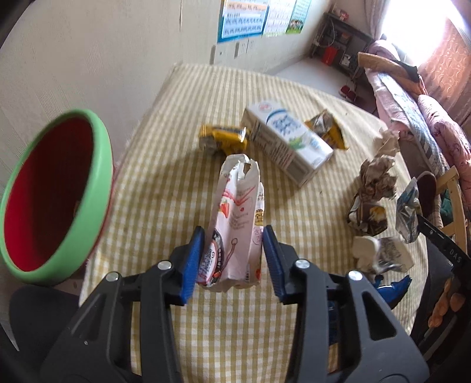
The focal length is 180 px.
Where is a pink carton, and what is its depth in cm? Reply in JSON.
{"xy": [235, 224], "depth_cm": 11.8}
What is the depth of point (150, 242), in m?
0.151
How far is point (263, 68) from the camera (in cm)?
105.6
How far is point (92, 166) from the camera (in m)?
0.138
